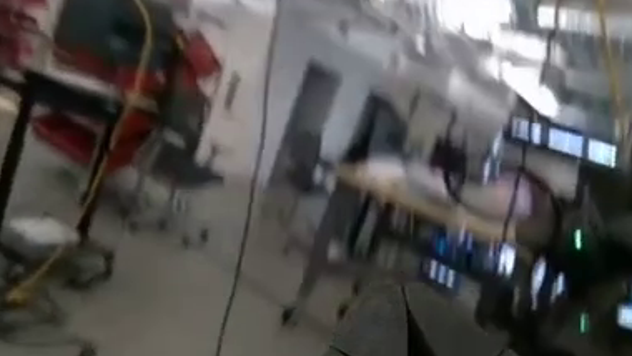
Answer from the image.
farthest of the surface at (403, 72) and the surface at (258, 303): the surface at (403, 72)
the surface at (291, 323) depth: 3.4 m
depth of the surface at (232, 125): 4.3 m
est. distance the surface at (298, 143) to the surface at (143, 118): 1.5 m
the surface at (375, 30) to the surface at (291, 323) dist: 2.3 m
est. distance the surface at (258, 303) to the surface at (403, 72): 2.0 m
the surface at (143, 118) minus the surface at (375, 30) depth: -1.1 m
